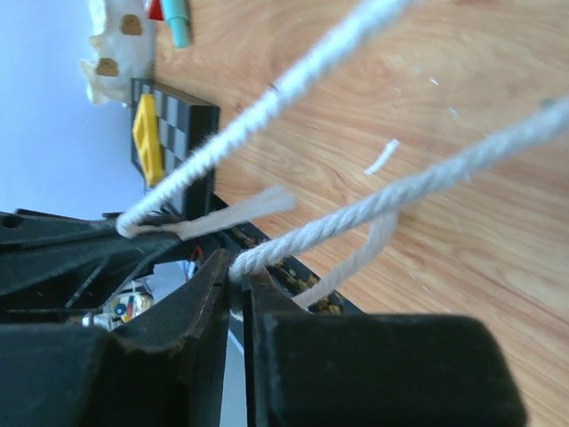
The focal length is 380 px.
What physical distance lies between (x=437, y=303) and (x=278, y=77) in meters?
0.23

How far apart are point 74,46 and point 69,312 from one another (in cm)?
60.4

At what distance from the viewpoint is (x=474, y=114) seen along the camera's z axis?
202 millimetres

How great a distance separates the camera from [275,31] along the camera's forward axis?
0.34m

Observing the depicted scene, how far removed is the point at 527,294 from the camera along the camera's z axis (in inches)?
7.45

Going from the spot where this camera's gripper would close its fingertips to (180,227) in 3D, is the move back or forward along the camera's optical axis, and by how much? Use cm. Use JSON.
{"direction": "forward", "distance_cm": 5.7}

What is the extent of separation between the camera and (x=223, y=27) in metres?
0.42

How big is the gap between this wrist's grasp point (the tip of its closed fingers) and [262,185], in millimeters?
242

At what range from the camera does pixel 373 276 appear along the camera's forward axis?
10.66 inches

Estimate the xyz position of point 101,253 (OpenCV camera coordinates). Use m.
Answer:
(-0.093, 0.021, 0.186)

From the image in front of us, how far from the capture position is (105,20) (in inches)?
23.04

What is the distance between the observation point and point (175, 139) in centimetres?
48.7

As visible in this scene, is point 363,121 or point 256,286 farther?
point 363,121

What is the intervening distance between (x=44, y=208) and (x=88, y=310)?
23.59 inches

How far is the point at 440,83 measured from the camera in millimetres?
215

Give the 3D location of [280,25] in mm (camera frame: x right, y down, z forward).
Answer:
(-4, -165, 333)

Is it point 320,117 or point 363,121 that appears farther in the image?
point 320,117

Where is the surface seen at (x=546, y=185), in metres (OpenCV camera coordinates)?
(0.115, -0.012, 0.178)

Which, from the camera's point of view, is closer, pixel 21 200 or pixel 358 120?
pixel 358 120

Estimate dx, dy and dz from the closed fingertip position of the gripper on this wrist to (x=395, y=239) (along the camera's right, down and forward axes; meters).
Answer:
(0.089, 0.000, 0.103)

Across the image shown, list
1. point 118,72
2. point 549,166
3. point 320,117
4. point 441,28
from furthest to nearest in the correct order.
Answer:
point 118,72 → point 320,117 → point 441,28 → point 549,166

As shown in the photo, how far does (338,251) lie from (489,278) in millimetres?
114

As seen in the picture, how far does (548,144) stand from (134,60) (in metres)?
0.65

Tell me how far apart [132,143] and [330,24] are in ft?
1.75

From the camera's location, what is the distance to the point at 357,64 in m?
0.26

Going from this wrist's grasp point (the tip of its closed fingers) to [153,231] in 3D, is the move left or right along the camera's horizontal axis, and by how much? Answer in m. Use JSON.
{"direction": "left", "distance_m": 0.051}

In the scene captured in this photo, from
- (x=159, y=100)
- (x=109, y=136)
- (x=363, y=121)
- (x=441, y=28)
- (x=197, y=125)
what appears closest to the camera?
(x=441, y=28)
